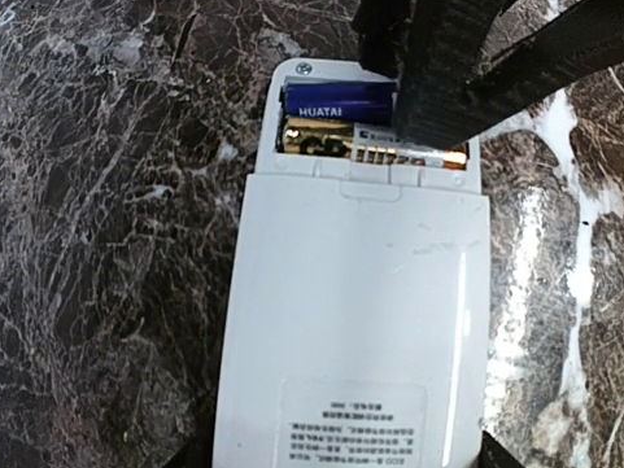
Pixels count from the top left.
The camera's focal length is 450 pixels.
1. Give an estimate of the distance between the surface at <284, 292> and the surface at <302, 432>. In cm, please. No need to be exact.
3 centimeters
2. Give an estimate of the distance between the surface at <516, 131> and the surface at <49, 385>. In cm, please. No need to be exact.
15 centimeters
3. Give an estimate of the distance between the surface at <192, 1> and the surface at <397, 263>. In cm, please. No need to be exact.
11 centimeters
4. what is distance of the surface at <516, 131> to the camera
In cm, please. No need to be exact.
11 centimeters
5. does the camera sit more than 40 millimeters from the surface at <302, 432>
yep
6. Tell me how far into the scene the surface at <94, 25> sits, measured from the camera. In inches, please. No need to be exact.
5 inches
